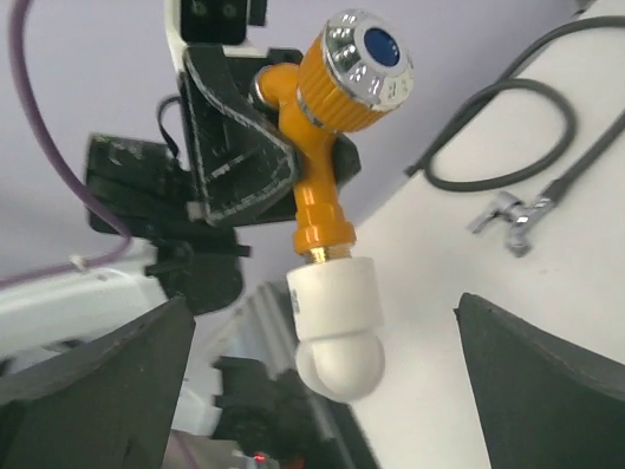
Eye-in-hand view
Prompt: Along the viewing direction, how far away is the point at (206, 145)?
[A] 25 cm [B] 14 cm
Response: A

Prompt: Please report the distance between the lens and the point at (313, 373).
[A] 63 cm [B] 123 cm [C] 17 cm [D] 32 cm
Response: C

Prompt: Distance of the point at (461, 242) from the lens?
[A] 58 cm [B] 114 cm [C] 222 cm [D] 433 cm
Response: A

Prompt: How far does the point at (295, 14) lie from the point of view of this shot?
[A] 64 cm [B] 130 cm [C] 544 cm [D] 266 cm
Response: A

